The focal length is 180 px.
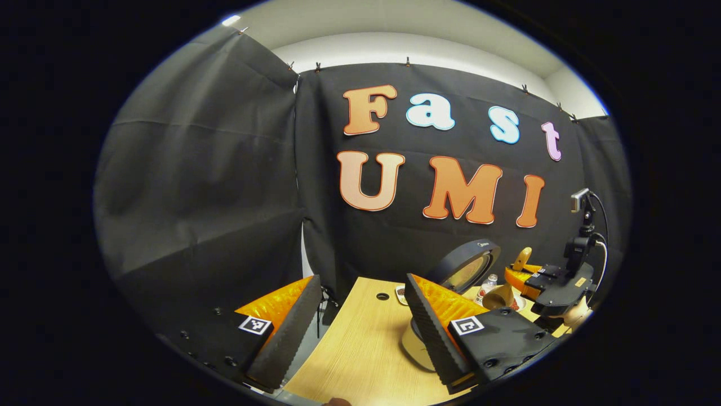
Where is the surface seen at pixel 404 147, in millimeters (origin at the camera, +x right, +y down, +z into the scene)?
(202, -300, 747)

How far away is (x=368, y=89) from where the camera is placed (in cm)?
74.1

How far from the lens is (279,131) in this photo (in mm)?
744

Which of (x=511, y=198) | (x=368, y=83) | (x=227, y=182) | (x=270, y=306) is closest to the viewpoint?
(x=270, y=306)

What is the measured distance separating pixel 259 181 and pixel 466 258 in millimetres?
748

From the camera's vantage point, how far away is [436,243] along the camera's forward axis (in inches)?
30.57

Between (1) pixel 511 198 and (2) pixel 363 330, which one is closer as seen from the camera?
(2) pixel 363 330

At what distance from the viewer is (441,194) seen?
2.382ft

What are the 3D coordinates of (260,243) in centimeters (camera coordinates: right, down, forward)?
(-40.6, 17.0, 64.6)

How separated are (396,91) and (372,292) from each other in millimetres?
1104

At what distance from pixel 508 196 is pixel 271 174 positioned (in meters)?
1.106

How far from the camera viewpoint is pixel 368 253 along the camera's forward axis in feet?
2.982

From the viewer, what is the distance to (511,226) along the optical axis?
0.647 metres

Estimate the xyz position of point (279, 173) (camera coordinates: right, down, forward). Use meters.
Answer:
(-0.380, -0.179, 0.778)

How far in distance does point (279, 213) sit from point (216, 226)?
1.135 feet

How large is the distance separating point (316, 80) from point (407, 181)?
0.871 metres

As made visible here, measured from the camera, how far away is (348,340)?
424 millimetres

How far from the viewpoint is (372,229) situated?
875mm

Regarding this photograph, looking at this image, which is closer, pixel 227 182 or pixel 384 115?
pixel 227 182

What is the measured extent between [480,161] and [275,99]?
40.55 inches

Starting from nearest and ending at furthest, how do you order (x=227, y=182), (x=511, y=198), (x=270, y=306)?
1. (x=270, y=306)
2. (x=227, y=182)
3. (x=511, y=198)

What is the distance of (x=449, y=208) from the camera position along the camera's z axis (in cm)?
72.9

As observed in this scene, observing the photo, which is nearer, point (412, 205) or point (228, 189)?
point (228, 189)
